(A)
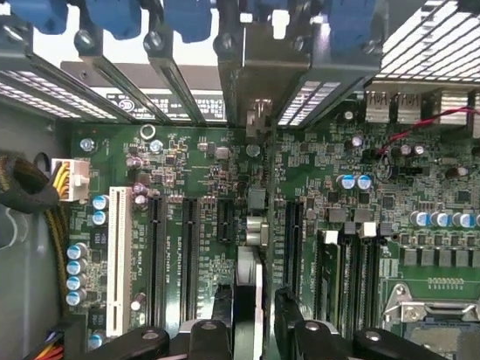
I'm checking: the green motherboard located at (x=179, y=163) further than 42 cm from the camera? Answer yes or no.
No
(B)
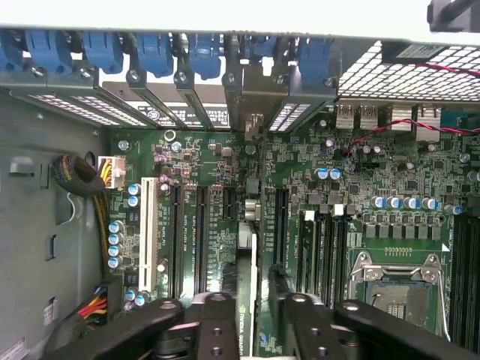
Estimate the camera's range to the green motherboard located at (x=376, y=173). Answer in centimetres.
23.3
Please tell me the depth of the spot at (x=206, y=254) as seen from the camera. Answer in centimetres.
23.4
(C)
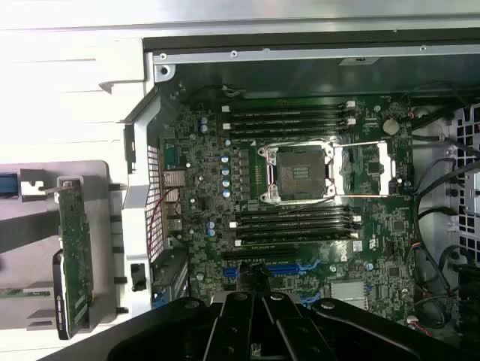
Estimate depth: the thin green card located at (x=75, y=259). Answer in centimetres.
31.3
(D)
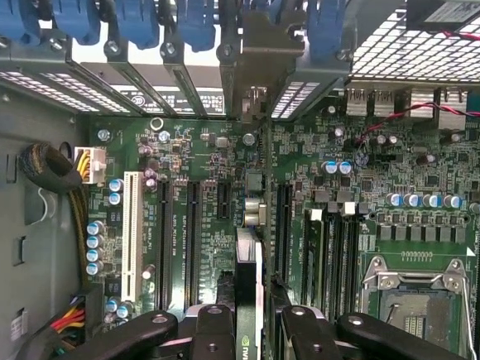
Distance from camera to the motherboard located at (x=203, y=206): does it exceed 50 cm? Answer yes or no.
No
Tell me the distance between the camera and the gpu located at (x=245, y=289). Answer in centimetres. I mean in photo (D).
13.3
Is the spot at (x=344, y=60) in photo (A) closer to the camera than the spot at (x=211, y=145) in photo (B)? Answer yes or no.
Yes
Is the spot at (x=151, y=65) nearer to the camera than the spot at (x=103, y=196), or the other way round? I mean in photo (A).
spot at (x=151, y=65)
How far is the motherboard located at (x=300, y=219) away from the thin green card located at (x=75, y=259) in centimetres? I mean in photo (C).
25.8
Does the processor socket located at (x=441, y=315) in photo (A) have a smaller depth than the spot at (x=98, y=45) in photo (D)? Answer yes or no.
No
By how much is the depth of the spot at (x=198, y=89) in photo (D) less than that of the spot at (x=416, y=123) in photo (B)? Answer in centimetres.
4.6
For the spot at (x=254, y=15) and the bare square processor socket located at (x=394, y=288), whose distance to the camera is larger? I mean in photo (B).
bare square processor socket located at (x=394, y=288)
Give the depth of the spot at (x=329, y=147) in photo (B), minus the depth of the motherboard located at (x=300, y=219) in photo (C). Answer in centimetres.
-13.5
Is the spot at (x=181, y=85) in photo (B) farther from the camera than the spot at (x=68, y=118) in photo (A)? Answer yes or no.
No
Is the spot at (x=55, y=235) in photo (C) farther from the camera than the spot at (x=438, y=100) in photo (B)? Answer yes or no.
Yes
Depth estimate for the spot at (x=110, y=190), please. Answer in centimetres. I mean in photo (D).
22.2
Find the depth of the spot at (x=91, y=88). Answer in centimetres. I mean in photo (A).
13.7
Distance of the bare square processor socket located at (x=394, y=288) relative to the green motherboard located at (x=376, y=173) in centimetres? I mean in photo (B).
9.4
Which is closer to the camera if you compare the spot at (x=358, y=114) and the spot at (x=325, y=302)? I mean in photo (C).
spot at (x=325, y=302)
